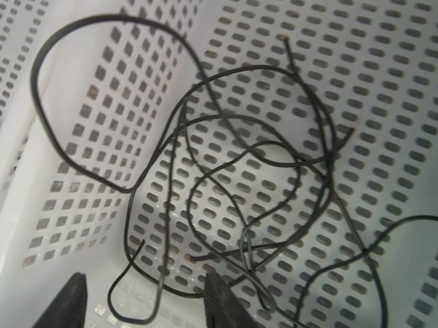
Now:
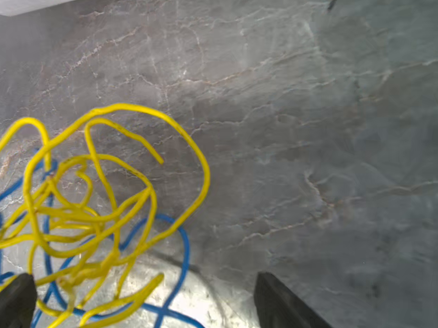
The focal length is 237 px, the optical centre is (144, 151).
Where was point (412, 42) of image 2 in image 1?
out of view
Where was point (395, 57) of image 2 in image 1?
out of view
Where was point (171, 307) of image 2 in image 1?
out of view
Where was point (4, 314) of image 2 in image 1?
on the gripper
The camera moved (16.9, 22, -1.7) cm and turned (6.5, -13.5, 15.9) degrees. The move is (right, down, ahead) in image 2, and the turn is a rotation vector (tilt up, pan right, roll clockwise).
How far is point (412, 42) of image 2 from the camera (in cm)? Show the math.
Match in image 1: out of view, so can't triangulate
Estimated depth ~ 9.3 cm
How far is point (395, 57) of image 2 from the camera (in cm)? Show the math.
Match in image 1: out of view, so can't triangulate
Estimated depth ~ 9.5 cm
